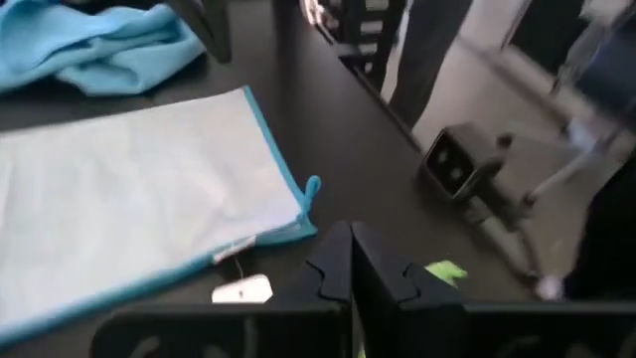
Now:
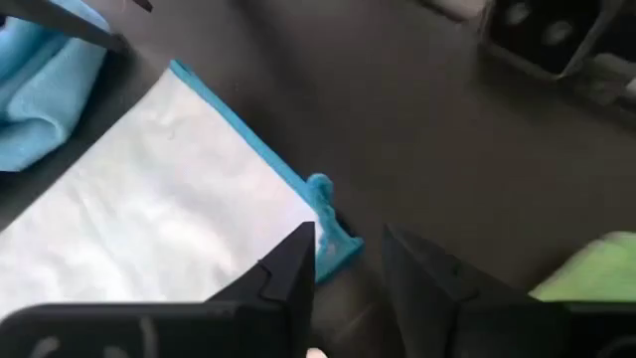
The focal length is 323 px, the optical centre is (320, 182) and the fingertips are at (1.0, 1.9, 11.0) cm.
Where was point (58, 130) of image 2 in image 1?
[139, 85]
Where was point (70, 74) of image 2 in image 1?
[170, 58]
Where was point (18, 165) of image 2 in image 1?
[91, 90]
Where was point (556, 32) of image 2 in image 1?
[457, 173]
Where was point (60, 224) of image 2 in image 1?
[112, 142]
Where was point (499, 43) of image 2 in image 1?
[430, 169]
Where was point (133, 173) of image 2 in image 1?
[185, 134]
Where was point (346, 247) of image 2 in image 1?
[307, 230]
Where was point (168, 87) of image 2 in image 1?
[231, 98]
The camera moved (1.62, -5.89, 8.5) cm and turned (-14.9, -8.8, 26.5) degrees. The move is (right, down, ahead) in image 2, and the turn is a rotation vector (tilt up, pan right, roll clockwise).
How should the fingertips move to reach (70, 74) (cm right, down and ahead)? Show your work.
In image 1: (170, 58)
Lens distortion: small
Corrected for the turn = (170, 58) rotated by (14.9, 8.8, -26.5) degrees = (153, 43)
Shift in x = 153 - 70 = 83 px
Pixels from centre = 153 - 320 = -167 px
Depth = (focal length * move right - pixels from centre * move ahead) / shift = (323 * 1.62 - (-167) * 8.5) / 83 = (523.26 - (-1419.5)) / 83 = 1942.76 / 83 = 23.4 cm
Right of the camera ≈ -18.4 cm
Down from the camera ≈ -8.0 cm
Offset = (right, down, depth) - fingertips = (-18.4, -8.0, 23.4) - (1.0, 1.9, 11.0) = (-19.4, -9.9, 12.4) cm
Is that point where the fingertips would close? no
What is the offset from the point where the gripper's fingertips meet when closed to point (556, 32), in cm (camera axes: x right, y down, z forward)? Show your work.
In image 1: (457, 173)
Lens distortion: small
Corrected for the turn = (457, 173) rotated by (14.9, 8.8, -26.5) degrees = (488, 1)
Shift in x = 488 - 556 = -68 px
Pixels from centre = 488 - 320 = 168 px
Depth = (focal length * move right - pixels from centre * move ahead) / shift = (323 * 1.62 - 168 * 8.5) / (-68) = (523.26 - 1428) / (-68) = -904.74 / (-68) = 13.3 cm
Right of the camera ≈ 9.9 cm
Down from the camera ≈ -6.3 cm
Offset = (right, down, depth) - fingertips = (9.9, -6.3, 13.3) - (1.0, 1.9, 11.0) = (8.9, -8.2, 2.3) cm
Is that point where the fingertips would close? no
